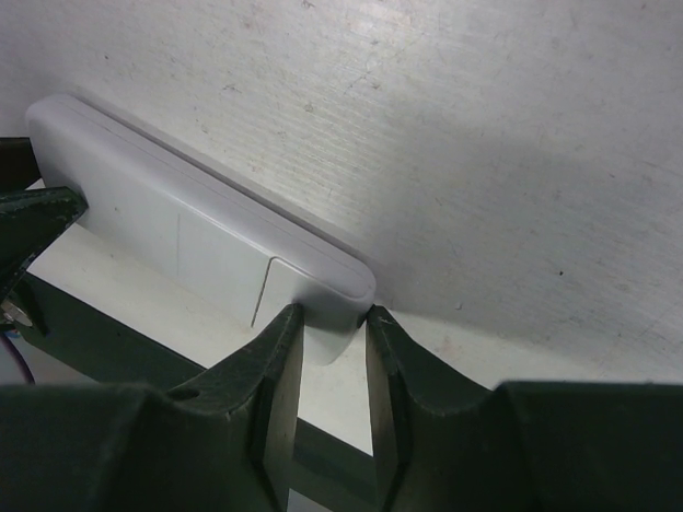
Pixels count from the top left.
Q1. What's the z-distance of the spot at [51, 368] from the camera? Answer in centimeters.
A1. 42.1

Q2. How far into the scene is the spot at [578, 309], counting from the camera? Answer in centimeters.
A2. 12.2

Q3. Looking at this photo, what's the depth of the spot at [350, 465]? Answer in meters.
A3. 0.271

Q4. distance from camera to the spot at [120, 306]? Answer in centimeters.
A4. 25.7

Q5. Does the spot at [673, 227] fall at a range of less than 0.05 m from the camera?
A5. No.

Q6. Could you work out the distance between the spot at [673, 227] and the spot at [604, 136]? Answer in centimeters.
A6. 2.8

